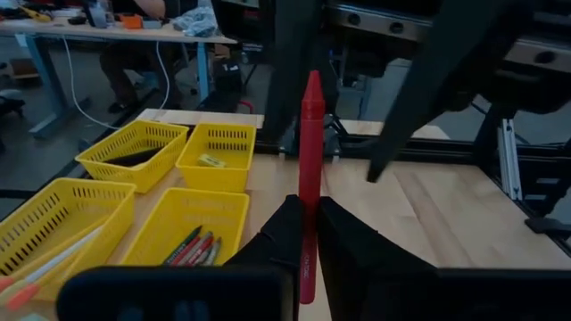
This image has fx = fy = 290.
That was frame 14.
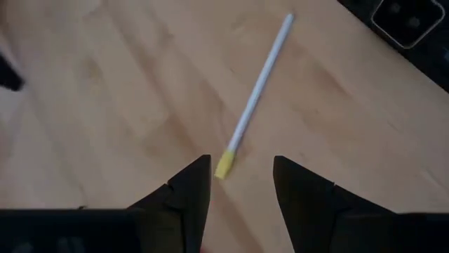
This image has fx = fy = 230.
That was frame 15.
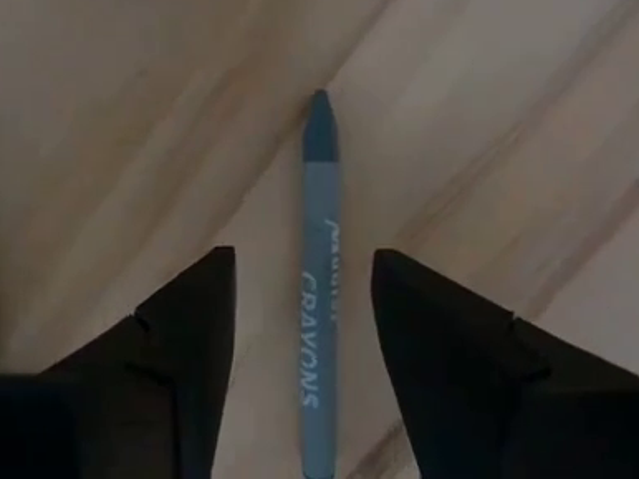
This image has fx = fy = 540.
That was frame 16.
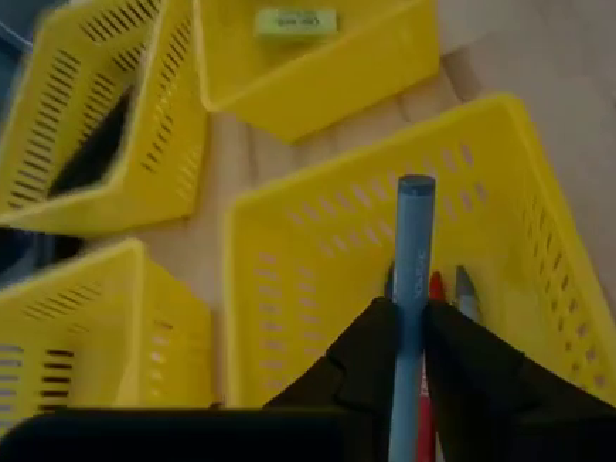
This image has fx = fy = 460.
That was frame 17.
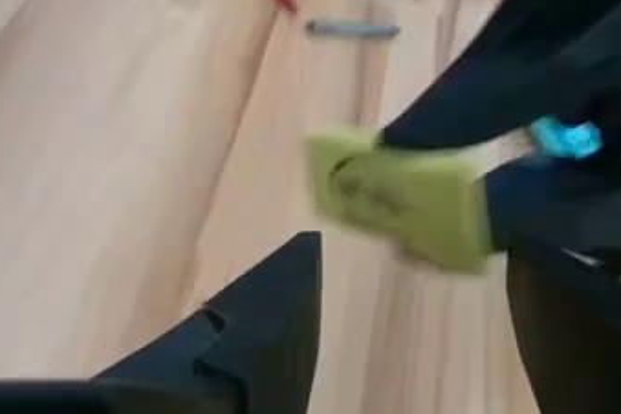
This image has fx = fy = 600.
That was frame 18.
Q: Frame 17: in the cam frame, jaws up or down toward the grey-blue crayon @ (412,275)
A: Up
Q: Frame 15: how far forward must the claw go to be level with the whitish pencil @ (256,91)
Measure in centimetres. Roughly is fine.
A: 12cm
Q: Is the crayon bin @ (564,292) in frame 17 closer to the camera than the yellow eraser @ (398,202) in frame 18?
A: No
